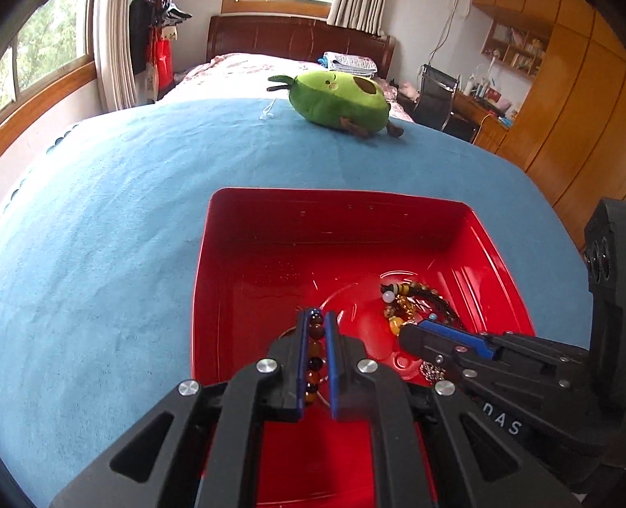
- how far is it the blue-covered desk at 111,235 to the surface at 341,443
Use cm.
= 29.2
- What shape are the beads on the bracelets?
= The beads are round.
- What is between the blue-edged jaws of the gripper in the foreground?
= A bracelet of dark and brown beads is between the jaws.
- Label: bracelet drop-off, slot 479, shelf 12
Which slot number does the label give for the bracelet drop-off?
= The label gives slot 479.
- Check whether the red tray at 335,193 lies at a greater depth than the surface at 205,100.
= No.
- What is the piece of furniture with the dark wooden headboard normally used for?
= It is a bed, normally used for sleeping.
